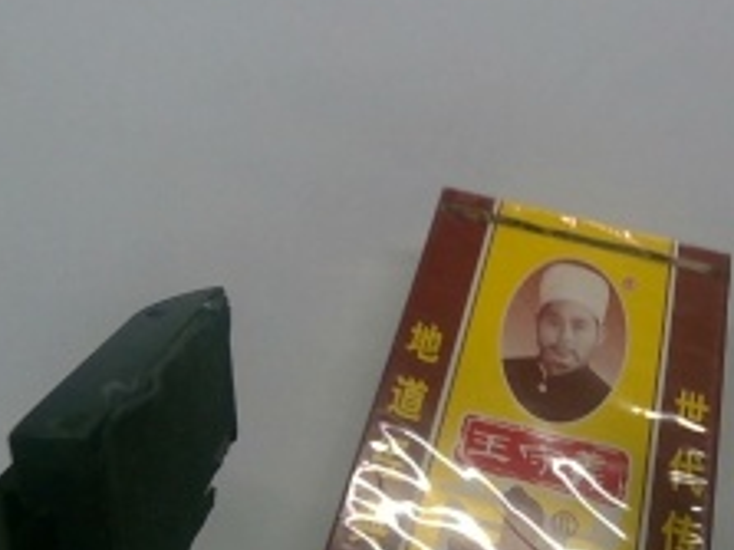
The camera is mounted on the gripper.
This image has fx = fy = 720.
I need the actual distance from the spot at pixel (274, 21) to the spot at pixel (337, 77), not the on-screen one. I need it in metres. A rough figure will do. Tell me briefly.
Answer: Roughly 0.03 m.
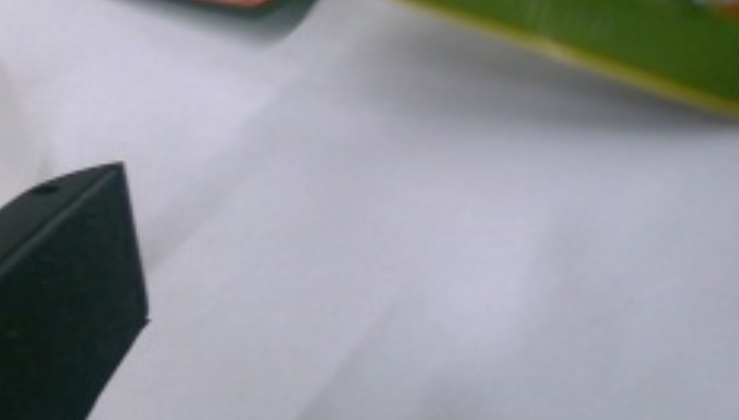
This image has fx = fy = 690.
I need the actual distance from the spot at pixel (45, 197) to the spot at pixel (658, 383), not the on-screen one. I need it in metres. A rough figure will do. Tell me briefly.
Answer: Roughly 0.12 m.
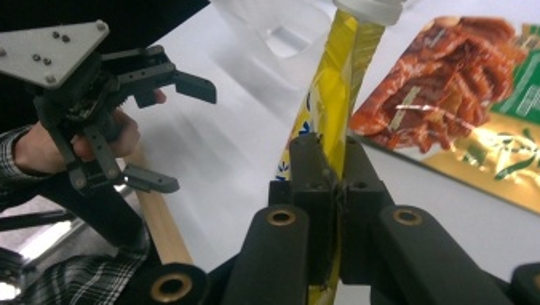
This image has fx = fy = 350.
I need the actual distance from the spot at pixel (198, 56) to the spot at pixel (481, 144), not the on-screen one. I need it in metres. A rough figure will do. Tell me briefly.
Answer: Roughly 0.37 m.
